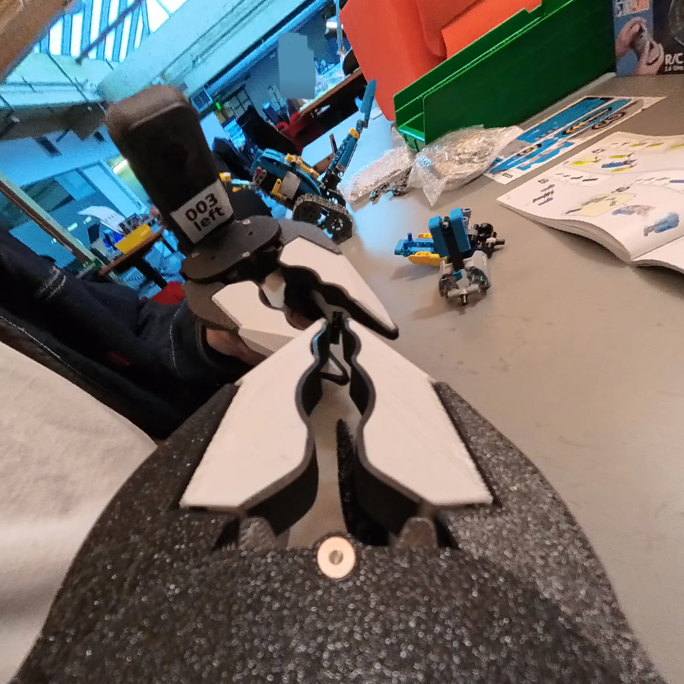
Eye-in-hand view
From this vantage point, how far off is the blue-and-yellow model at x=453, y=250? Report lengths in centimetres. 25.9
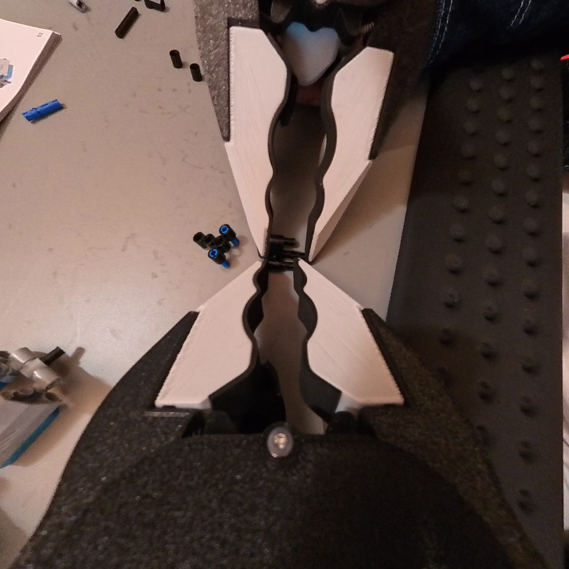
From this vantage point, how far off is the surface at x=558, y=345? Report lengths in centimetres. 13.8
